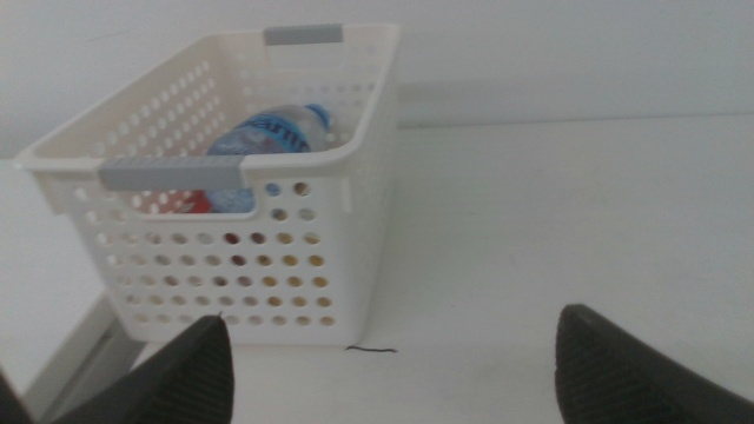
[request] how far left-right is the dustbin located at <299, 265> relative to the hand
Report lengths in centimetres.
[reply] The lateral move that lines the hand up with the dustbin located at <299, 265> is 4.6 centimetres left.
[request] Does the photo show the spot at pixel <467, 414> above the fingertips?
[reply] No.
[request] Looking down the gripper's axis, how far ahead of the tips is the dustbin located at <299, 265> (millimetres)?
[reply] The approach depth from the fingertips to the dustbin located at <299, 265> is about 163 millimetres.
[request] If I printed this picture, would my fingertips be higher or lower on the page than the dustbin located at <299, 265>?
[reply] The fingertips are lower in the picture.
